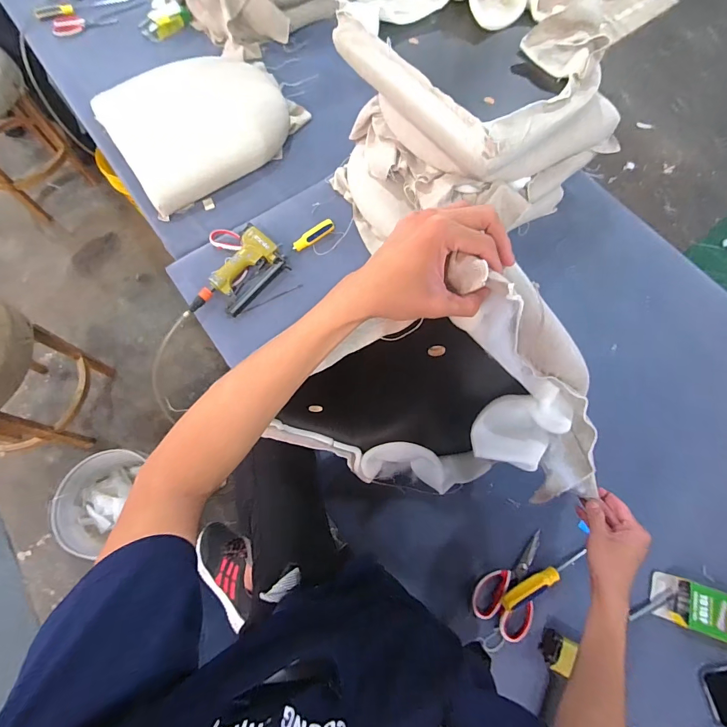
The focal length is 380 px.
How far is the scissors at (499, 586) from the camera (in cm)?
69.6
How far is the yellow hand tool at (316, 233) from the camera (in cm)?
93.9
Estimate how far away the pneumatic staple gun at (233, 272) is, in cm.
88.5
